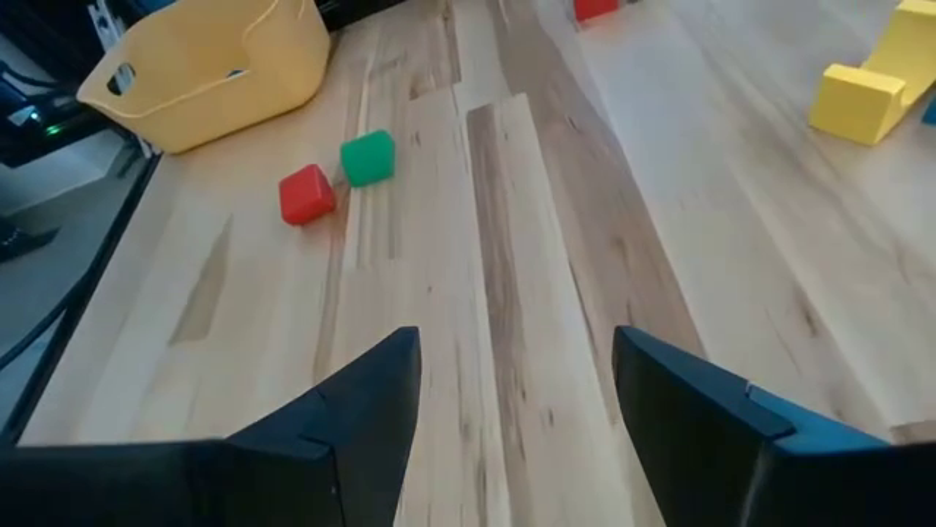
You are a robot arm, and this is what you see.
Q1. Tell me if the tool tip is pointed at the green cube located at column 367, row 155 with no more than 4 centimetres of miss. (yes/no)
A1. no

Q2. The red cube located at column 306, row 193 sits on which side of the fingers, left or right?
A2. left

Q3. The red cube located at column 306, row 193 — how far ahead of the fingertips along the approach axis in cm?
A3. 21.0

